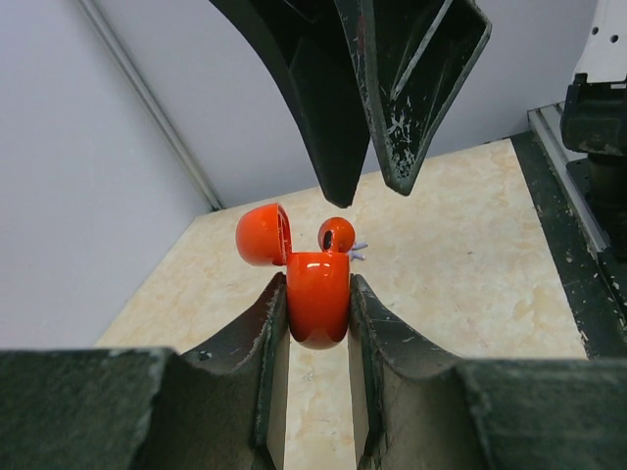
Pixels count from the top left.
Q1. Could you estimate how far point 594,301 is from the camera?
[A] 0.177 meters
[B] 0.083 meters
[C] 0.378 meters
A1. [C] 0.378 meters

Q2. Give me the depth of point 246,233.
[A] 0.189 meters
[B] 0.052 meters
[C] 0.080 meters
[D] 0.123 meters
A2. [D] 0.123 meters

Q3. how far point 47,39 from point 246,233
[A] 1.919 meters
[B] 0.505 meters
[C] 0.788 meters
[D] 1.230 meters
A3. [C] 0.788 meters

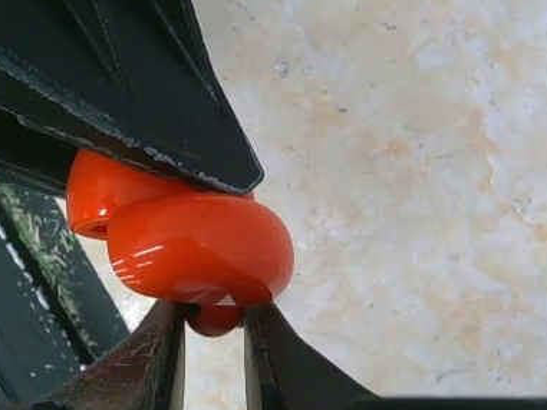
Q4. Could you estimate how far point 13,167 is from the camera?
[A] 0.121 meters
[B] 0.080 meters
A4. [A] 0.121 meters

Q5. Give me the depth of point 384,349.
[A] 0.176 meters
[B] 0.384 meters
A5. [B] 0.384 meters

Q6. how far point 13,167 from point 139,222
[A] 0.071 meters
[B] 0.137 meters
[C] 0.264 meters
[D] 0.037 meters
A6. [D] 0.037 meters

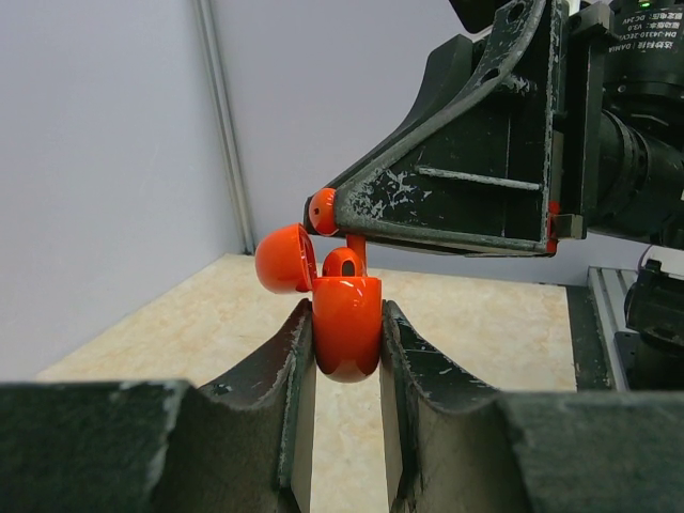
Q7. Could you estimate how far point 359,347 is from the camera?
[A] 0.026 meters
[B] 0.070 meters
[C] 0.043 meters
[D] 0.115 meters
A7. [D] 0.115 meters

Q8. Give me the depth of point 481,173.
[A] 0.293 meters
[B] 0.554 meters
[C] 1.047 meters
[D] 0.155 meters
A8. [D] 0.155 meters

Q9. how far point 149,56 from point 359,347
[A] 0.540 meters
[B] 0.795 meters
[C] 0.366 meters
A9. [B] 0.795 meters

